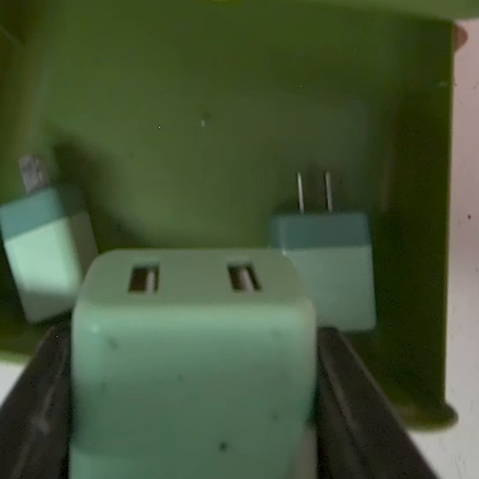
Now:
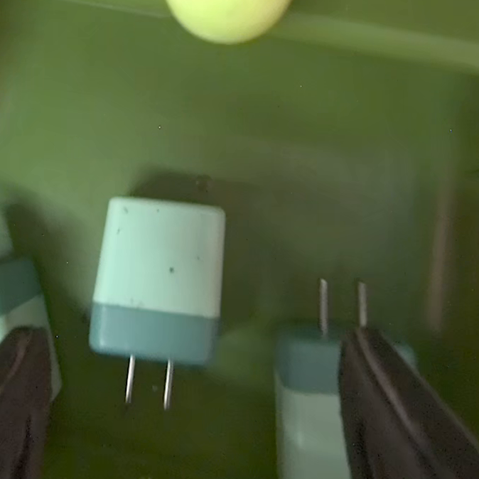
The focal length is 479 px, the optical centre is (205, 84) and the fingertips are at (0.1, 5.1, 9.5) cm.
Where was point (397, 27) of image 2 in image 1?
out of view
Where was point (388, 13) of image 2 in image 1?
out of view
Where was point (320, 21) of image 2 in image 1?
out of view
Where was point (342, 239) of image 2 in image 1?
[313, 144]
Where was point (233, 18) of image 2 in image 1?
out of view
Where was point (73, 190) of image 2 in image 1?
[108, 130]
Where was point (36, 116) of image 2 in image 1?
[74, 75]
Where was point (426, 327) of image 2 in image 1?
[377, 205]
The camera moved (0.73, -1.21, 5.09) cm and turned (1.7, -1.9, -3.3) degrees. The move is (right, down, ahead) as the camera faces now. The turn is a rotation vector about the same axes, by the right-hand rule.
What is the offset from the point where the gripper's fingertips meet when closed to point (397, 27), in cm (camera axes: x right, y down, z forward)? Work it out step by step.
In image 1: out of view, so can't triangulate
Depth ≈ 10.5 cm
Right of the camera = (x - centre x) · depth / focal length = (397 - 205) · 10.5 / 479 = 4.2 cm
Down from the camera = (y - centre y) · depth / focal length = (27 - 84) · 10.5 / 479 = -1.2 cm
Offset = (right, down, depth) - fingertips = (4.2, -1.2, 10.5) - (0.1, 5.1, 9.5) = (4.1, -6.3, 1.0) cm
Between the fingers? no
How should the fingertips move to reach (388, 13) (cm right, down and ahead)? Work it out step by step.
In image 1: out of view, so can't triangulate
Depth ≈ 10.1 cm
Right of the camera = (x - centre x) · depth / focal length = (388 - 205) · 10.1 / 479 = 3.9 cm
Down from the camera = (y - centre y) · depth / focal length = (13 - 84) · 10.1 / 479 = -1.5 cm
Offset = (right, down, depth) - fingertips = (3.9, -1.5, 10.1) - (0.1, 5.1, 9.5) = (3.8, -6.6, 0.6) cm
Between the fingers? no
